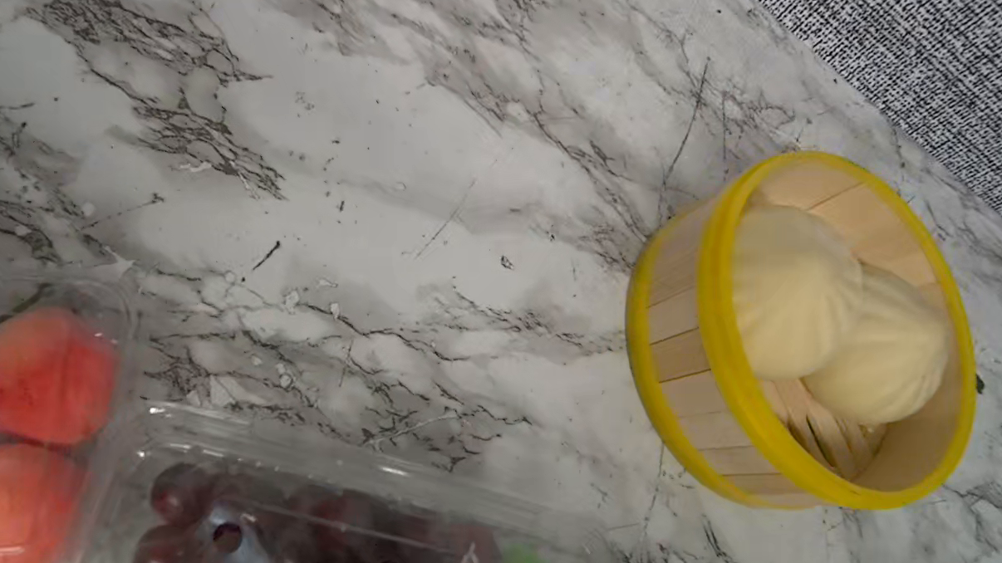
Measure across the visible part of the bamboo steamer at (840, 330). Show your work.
Real size: about 17.5 cm
Edge pixels: (662, 437), (946, 267)
Size in the image = sqrt((946 - 662)^2 + (437 - 267)^2) = 331 px
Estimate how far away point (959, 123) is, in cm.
38.5
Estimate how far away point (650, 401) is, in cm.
28.9
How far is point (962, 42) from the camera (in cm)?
34.9
